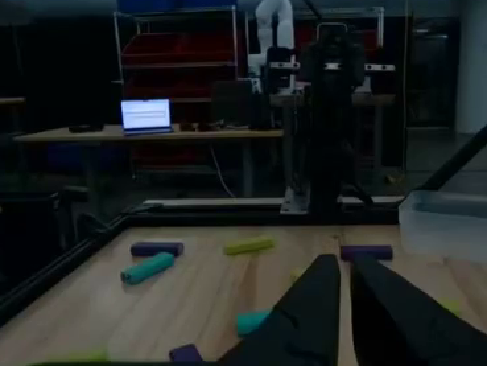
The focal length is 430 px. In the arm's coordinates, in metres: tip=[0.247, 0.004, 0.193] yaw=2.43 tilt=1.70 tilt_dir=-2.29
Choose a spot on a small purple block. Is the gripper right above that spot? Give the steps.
Small purple block: at (188, 349)
Where the gripper would land: below the picture
Error right in the picture ≈ -0.120 m
Error up in the picture ≈ 0.254 m
Picture right, in the arm's axes = (cos(yaw), sin(yaw)) = (cos(2.43), sin(2.43)) = (-0.757, 0.653)
Picture up, in the arm's axes = (-sin(yaw), cos(yaw)) = (-0.653, -0.757)
Move = error right · picture right + error up · picture up = -0.120 · (-0.757, 0.653) + 0.254 · (-0.653, -0.757) = (-0.075, -0.271) m
New position = tip + move = (0.247, 0.004) + (-0.075, -0.271) = (0.172, -0.267) m
Distance to move = √((-0.075)² + (-0.271)²) = 0.281 m
Lined up (within 0.02 m)? 0.281 ≥ 0.02, so no
